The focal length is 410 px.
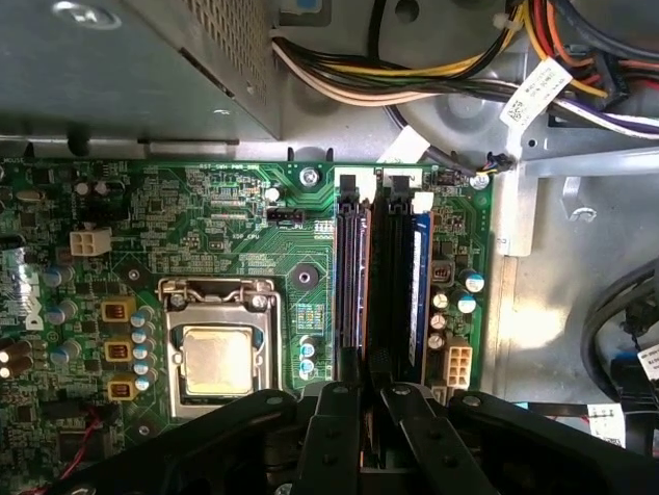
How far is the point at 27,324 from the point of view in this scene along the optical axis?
18.3 cm

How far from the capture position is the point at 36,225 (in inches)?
6.93

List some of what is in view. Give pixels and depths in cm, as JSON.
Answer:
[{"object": "metal box", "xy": [133, 60], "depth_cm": 6.2}, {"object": "green motherboard", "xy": [238, 225], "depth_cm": 17.6}, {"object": "processor socket", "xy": [217, 357], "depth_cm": 18.1}]

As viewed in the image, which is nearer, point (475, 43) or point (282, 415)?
point (282, 415)

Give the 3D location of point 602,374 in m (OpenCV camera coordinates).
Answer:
(0.132, 0.062, 0.195)

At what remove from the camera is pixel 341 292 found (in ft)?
0.559

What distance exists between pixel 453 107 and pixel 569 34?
4.8cm

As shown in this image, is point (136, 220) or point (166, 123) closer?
point (166, 123)

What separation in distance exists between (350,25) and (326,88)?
36 mm

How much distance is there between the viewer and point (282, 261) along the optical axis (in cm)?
17.9

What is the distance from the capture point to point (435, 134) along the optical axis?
181 millimetres

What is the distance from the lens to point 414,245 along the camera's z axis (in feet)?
0.503

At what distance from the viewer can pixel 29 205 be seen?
6.88 inches

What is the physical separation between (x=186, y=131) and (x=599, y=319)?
201 millimetres

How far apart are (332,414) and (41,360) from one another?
0.157 meters

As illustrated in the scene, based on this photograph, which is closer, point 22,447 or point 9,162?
point 9,162

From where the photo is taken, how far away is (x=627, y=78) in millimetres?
165

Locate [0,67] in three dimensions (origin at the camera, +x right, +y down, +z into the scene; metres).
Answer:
(-0.054, -0.029, 0.067)
